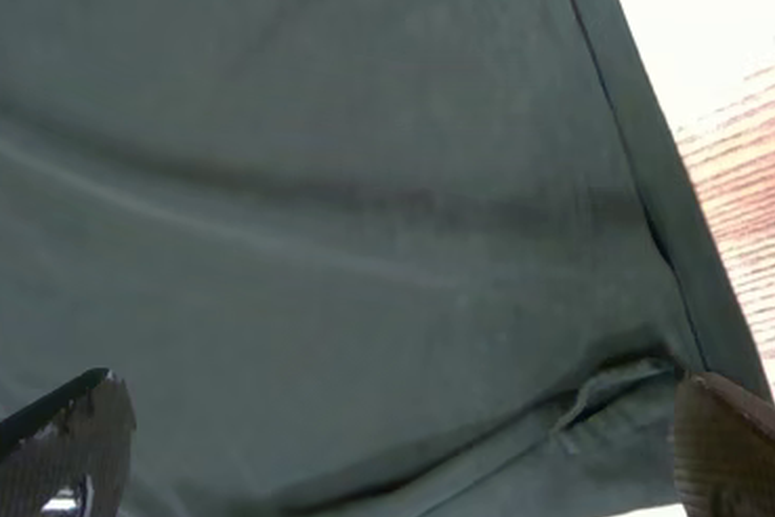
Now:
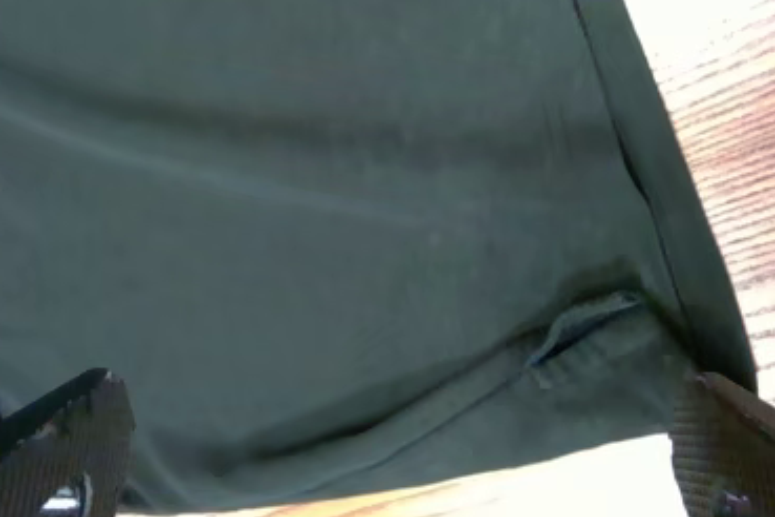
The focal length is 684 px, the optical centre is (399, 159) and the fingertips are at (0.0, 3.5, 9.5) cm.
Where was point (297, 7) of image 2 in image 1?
[331, 77]
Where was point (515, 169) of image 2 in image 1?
[543, 236]
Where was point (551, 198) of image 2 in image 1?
[578, 265]
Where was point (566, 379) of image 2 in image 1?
[594, 444]
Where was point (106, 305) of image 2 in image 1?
[139, 358]
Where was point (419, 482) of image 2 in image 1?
out of view
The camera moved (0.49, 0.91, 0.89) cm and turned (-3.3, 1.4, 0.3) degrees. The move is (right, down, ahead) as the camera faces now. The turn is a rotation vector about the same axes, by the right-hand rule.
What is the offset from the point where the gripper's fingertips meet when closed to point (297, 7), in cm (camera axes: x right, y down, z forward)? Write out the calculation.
In image 1: (331, 77)
Lens distortion: small
With the camera's turn undone = (331, 77) rotated by (3.3, -1.4, -0.3) degrees = (313, 37)
Shift in y = 37 - 7 = 30 px
Pixels from centre = 37 - 159 = -122 px
Depth = (focal length × move down - pixels from centre × move ahead) / shift = (684 × 0.91 - (-122) × 0.89) / 30 = (622.44 - (-108.58)) / 30 = 731.02 / 30 = 24.4 cm
Right of the camera = (x - centre x) × depth / focal length = (297 - 399) × 24.4 / 684 = -3.6 cm
Down from the camera = (y - centre y) × depth / focal length = (7 - 159) × 24.4 / 684 = -5.4 cm
From the fingertips = (right, down, depth) - fingertips = (-3.6, -5.4, 24.4) - (0.0, 3.5, 9.5) = (-3.6, -8.9, 14.9) cm
If I closed now, would that point be between the fingertips? no
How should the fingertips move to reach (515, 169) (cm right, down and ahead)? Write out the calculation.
In image 1: (543, 236)
Lens distortion: small
With the camera's turn undone = (543, 236) rotated by (3.3, -1.4, -0.3) degrees = (525, 195)
Shift in y = 195 - 169 = 26 px
Pixels from centre = 195 - 159 = 36 px
Depth = (focal length × move down - pixels from centre × move ahead) / shift = (684 × 0.91 - 36 × 0.89) / 26 = (622.44 - 32.04) / 26 = 590.4 / 26 = 22.7 cm
Right of the camera = (x - centre x) × depth / focal length = (515 - 399) × 22.7 / 684 = 3.8 cm
Down from the camera = (y - centre y) × depth / focal length = (169 - 159) × 22.7 / 684 = 0.3 cm
From the fingertips = (right, down, depth) - fingertips = (3.8, 0.3, 22.7) - (0.0, 3.5, 9.5) = (3.8, -3.2, 13.2) cm
If I closed now, would that point be between the fingertips? no
